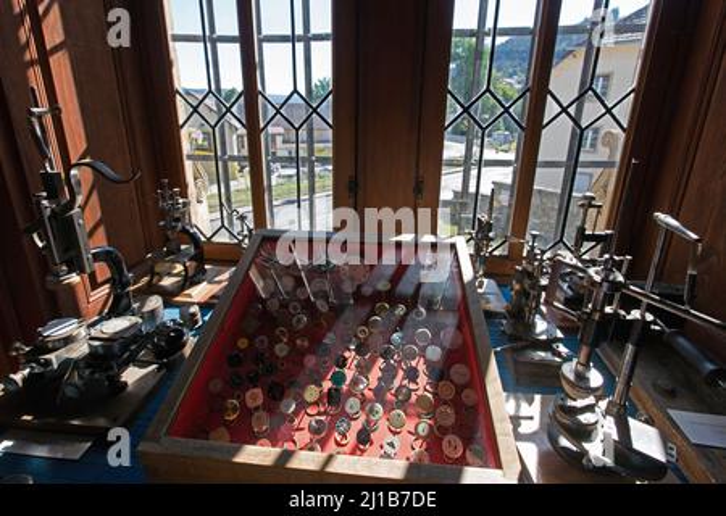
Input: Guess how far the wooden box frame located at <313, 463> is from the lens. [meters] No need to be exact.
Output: 0.70 m
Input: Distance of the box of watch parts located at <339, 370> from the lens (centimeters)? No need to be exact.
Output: 91 cm
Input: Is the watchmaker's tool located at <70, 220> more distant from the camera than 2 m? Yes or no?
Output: no
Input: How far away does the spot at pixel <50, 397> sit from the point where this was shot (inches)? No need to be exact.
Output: 36 in
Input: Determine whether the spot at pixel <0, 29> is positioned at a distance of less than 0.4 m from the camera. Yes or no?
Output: no
